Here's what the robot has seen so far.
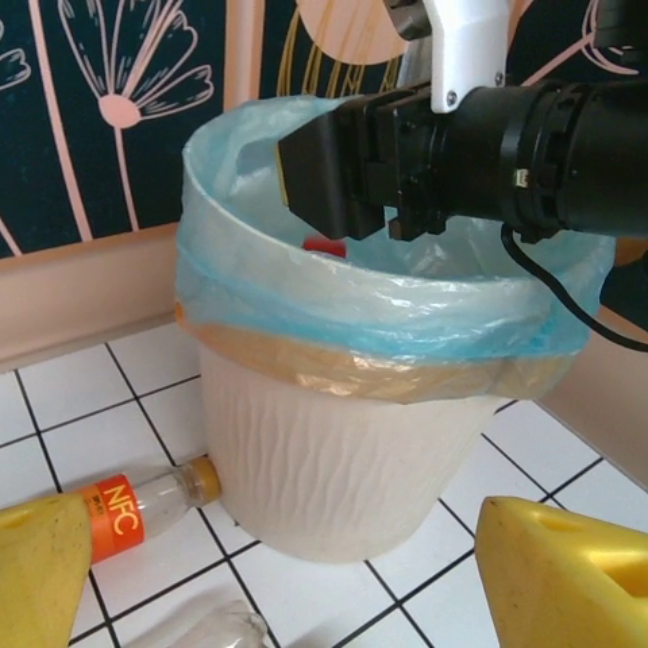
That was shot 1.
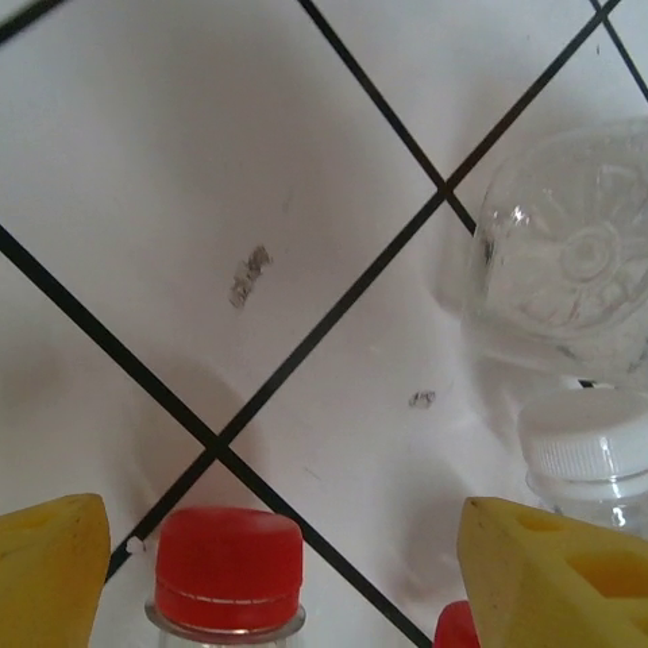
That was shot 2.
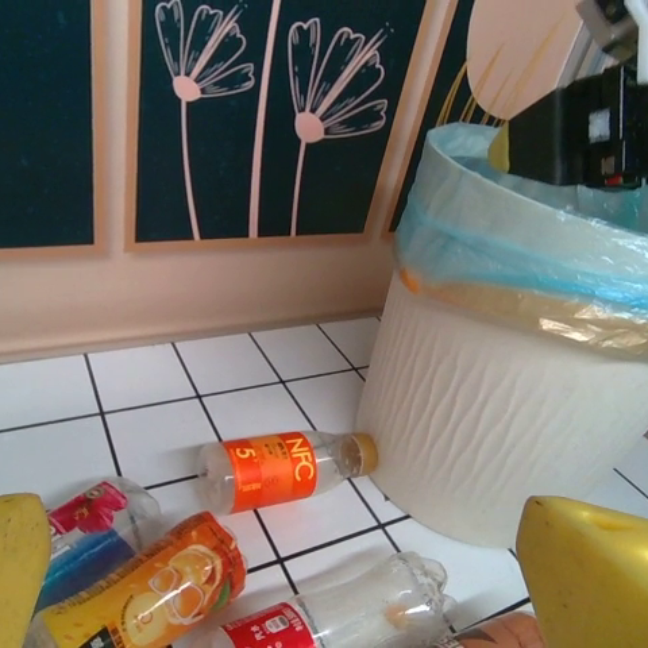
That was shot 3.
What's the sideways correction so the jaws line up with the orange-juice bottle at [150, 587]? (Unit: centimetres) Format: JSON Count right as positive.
{"right_cm": -7.9}
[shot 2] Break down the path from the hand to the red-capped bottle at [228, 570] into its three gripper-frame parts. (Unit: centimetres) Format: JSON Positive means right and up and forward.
{"right_cm": -1.0, "up_cm": -1.3, "forward_cm": 0.0}
